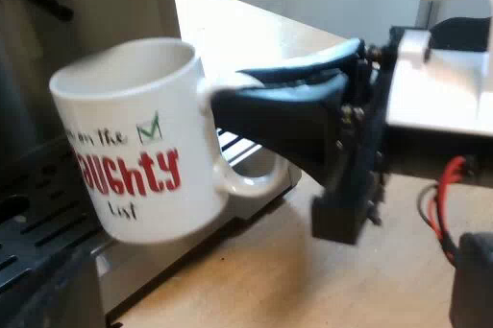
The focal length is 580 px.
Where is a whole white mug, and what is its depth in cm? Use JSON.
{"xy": [131, 149], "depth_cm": 28.1}
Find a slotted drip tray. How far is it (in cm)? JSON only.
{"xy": [1, 245], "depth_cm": 34.4}
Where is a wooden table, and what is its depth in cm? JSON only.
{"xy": [328, 312], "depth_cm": 38.6}
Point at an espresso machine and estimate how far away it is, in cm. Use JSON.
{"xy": [1, 24], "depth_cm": 36.0}
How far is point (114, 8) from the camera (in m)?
0.43
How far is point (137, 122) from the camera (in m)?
0.27
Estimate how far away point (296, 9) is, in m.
1.51
